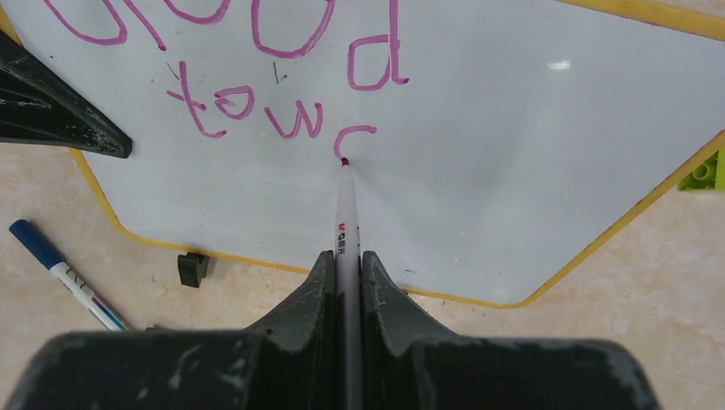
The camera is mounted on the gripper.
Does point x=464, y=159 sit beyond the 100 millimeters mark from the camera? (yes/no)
yes

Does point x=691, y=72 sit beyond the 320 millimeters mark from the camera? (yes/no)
no

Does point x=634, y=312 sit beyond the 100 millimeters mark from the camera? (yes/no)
yes

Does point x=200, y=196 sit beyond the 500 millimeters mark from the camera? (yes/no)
no

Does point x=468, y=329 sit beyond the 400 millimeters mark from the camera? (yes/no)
no

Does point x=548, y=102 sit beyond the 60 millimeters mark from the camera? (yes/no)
yes

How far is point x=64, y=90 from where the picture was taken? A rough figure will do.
Roughly 166 millimeters.

